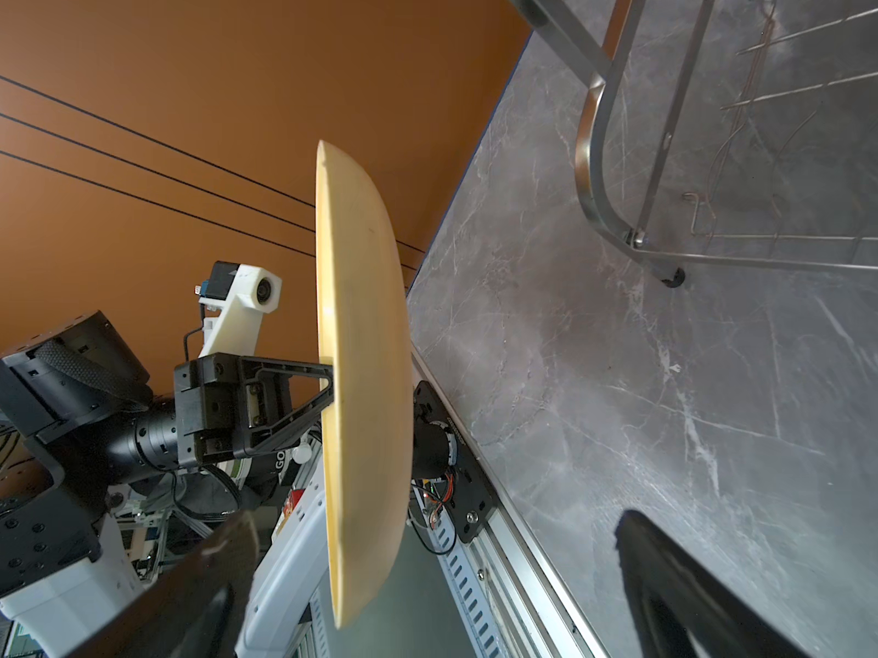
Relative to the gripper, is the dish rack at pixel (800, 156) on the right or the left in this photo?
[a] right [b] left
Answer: a
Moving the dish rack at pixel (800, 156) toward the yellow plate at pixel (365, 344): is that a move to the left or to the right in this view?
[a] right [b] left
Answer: b
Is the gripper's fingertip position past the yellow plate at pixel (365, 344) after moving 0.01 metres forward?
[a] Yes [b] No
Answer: b
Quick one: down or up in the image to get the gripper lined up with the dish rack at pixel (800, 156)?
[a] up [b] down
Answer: a
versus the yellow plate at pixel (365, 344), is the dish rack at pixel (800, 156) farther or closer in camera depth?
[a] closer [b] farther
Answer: b
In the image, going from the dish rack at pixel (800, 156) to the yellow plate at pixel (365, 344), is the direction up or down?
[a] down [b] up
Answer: a
